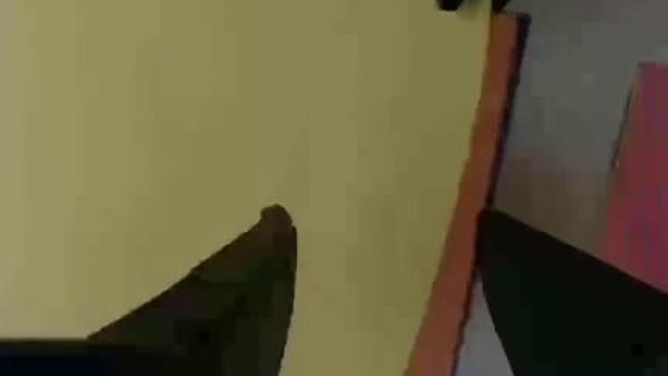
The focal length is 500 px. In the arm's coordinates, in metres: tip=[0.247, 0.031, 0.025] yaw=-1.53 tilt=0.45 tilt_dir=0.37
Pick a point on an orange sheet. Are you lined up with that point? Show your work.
Orange sheet: pixel (460, 266)
Spot straight below the gripper: (388, 225)
Error right in the picture ~ 0.018 m
Error up in the picture ~ -0.011 m
Picture right, in the arm's axes = (cos(yaw), sin(yaw)) = (cos(-1.53), sin(-1.53)) = (0.041, -0.999)
Picture up, in the arm's axes = (-sin(yaw), cos(yaw)) = (0.999, 0.041)
Move = error right * picture right + error up * picture up = 0.018 * (0.041, -0.999) + (-0.011) * (0.999, 0.041) = (-0.010, -0.018) m
Target = tip + move = (0.247, 0.031) + (-0.010, -0.018) = (0.237, 0.013) m
Length of the move = sqrt((-0.010)**2 + (-0.018)**2) = 0.021 m
Lined up (within 0.02 m)? 0.021 >= 0.02, so no
